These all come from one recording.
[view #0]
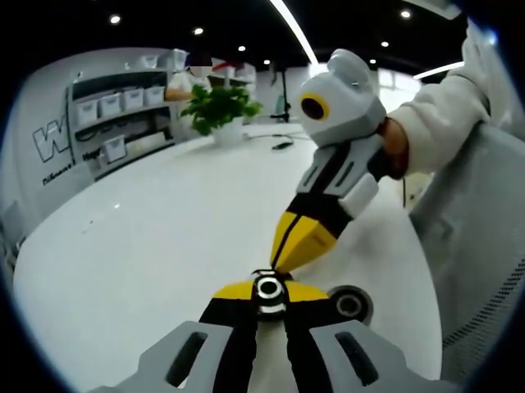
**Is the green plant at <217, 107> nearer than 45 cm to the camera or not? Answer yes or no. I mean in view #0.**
no

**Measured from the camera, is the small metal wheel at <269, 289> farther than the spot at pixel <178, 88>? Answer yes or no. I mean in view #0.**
no

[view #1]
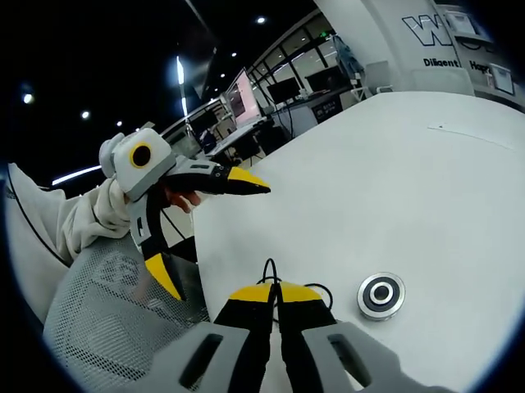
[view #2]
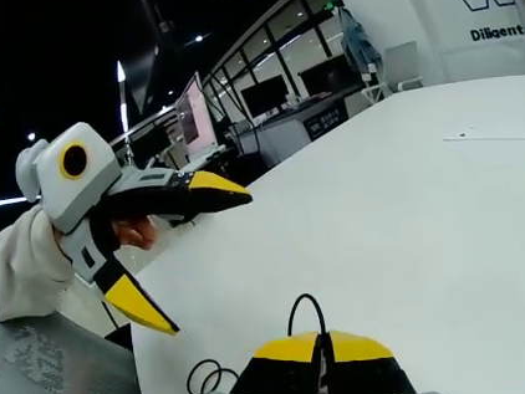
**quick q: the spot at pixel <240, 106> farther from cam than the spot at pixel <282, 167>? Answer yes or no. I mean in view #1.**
yes

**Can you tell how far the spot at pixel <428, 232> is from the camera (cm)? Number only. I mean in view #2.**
21.4

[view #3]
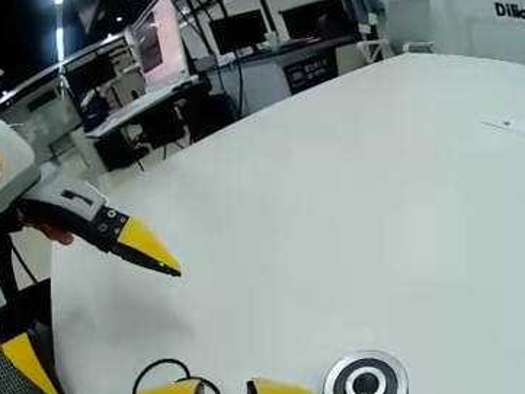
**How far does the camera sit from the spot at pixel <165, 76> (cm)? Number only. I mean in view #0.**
168.3

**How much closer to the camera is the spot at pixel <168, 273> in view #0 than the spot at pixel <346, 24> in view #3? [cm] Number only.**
209.1

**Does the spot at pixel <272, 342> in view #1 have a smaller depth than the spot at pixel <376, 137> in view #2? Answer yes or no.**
yes

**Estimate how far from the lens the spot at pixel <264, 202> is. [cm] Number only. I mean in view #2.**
51.9

